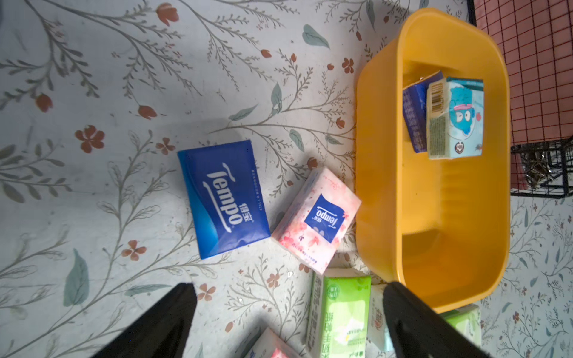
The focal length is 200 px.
[INFO] fingertips to the pink packet @ [309, 233] (cm): 7
[INFO] the dark blue Tempo packet @ [219, 169] distance (gripper tips) (cm): 9
